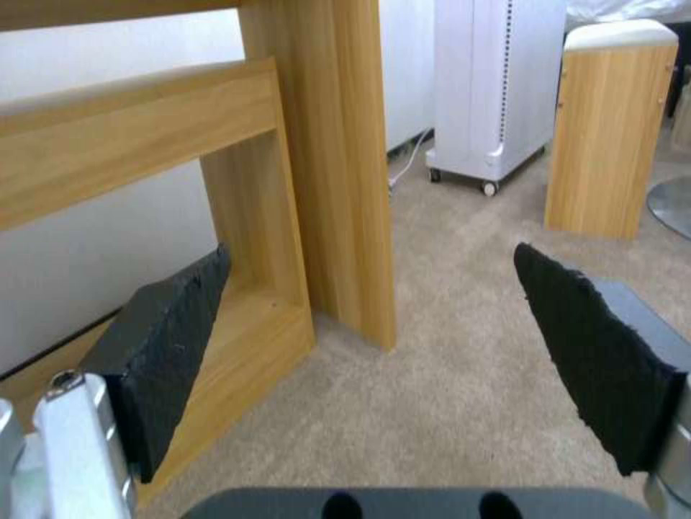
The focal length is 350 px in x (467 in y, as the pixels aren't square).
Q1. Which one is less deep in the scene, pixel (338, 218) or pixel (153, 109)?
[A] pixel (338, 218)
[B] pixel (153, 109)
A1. B

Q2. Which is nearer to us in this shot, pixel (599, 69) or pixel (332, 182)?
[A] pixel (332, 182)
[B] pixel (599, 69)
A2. A

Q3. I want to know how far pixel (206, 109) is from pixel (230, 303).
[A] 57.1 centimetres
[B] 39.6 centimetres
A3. B

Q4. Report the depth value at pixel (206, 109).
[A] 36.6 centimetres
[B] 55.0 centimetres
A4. B

